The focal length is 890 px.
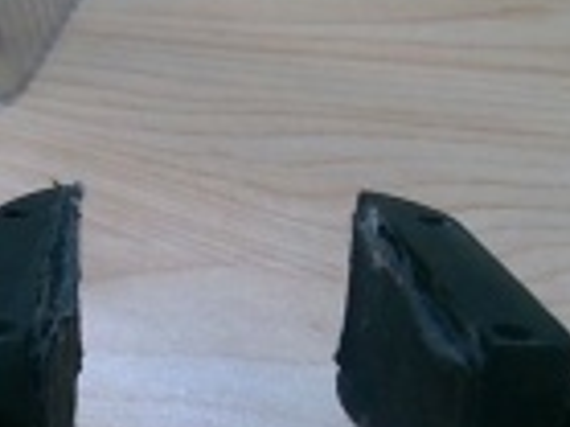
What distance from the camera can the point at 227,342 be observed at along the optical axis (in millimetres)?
179

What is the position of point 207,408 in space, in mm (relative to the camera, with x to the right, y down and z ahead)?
(-15, 37, 169)

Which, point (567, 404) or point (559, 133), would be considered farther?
point (559, 133)

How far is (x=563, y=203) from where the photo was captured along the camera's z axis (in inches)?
7.79

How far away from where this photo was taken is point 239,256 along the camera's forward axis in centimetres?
19.2

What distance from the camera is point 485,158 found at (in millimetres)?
207

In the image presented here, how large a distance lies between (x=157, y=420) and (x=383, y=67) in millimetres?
107

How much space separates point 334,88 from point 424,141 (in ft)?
0.09

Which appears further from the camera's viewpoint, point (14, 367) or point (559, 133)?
point (559, 133)

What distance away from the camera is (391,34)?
0.23 meters

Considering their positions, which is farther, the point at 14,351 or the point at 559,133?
the point at 559,133

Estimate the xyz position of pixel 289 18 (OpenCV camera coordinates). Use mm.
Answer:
(0, -52, 241)

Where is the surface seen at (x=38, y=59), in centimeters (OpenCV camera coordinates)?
(-6.6, -4.1, 23.2)

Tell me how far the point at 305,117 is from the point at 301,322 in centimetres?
5.8

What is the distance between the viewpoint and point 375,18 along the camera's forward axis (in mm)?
239

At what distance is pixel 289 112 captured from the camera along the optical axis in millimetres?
218

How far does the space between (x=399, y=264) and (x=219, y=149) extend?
0.12 metres

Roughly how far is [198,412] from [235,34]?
10.9 cm

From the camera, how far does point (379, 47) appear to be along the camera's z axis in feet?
0.76

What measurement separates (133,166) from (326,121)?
0.05 m

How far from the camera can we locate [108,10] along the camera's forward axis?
248 millimetres
